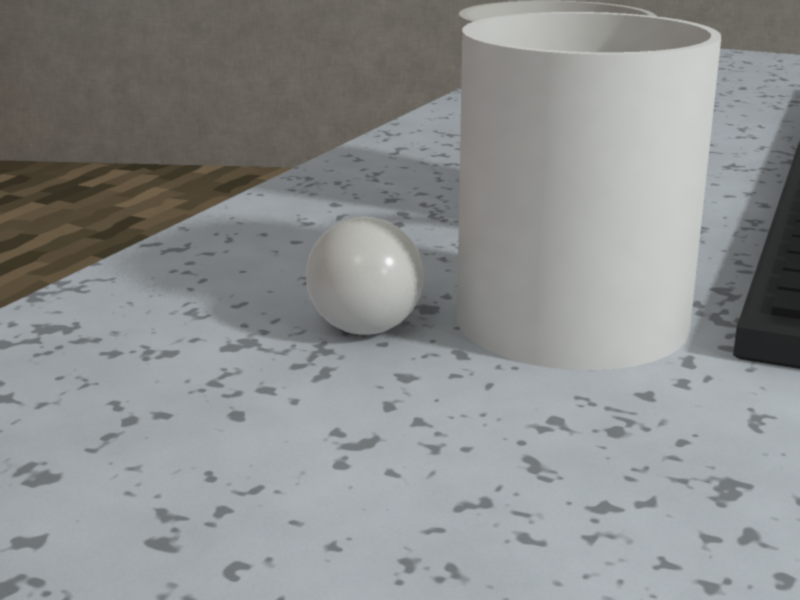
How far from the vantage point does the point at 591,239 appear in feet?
1.126

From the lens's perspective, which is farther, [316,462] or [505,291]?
[505,291]

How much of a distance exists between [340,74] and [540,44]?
118.66 inches

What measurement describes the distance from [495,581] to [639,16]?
21.5cm

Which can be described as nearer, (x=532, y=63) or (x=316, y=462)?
(x=316, y=462)

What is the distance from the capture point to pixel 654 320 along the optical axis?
360mm

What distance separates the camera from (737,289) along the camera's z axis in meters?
0.423

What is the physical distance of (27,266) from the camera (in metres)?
2.687

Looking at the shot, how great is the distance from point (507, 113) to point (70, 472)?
163 mm

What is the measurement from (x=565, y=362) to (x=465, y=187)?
2.57 inches

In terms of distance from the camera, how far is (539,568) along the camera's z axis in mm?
264

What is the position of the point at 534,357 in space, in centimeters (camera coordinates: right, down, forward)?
(4.3, 1.9, 36.3)

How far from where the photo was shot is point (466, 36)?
351 millimetres

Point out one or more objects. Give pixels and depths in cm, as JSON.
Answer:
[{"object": "ball", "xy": [364, 275], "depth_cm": 36.2}]

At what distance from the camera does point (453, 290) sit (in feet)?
1.387

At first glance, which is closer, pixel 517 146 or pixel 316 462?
pixel 316 462

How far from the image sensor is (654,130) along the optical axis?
13.11 inches

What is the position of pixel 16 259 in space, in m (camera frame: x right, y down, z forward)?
(-0.928, -0.098, 2.730)
